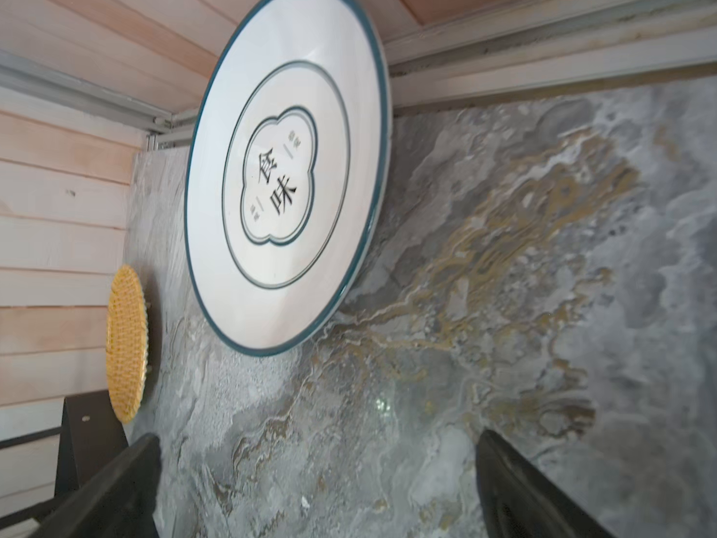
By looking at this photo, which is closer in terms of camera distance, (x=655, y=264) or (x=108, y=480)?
(x=108, y=480)

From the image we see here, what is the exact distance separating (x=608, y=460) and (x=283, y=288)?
155 millimetres

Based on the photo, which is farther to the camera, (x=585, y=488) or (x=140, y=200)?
(x=140, y=200)

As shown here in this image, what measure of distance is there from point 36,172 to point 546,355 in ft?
1.935

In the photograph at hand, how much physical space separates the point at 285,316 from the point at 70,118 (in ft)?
1.570

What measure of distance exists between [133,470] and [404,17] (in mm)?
236

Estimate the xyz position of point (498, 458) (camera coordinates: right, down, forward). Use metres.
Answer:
(0.035, 0.045, 0.089)

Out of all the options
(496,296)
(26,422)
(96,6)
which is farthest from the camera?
(26,422)

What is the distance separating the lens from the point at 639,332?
102 millimetres

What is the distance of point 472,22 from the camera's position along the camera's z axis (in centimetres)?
17.7

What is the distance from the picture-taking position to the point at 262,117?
0.704 feet

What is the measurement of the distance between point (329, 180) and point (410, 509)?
0.149 metres

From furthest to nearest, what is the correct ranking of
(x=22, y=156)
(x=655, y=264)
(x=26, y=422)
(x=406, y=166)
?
(x=26, y=422) > (x=22, y=156) > (x=406, y=166) > (x=655, y=264)

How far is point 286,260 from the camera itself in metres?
0.196

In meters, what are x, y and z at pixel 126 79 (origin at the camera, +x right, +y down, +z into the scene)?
(-0.283, -0.217, 0.360)

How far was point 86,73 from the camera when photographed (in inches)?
13.86

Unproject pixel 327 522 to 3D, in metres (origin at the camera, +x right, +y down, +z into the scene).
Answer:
(-0.017, 0.125, 0.174)

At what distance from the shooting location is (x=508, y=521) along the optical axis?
0.088m

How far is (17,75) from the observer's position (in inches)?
13.28

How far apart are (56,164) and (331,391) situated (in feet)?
1.667

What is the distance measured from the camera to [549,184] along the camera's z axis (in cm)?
11.6

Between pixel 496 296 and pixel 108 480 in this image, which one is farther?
pixel 496 296

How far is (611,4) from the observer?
0.451ft
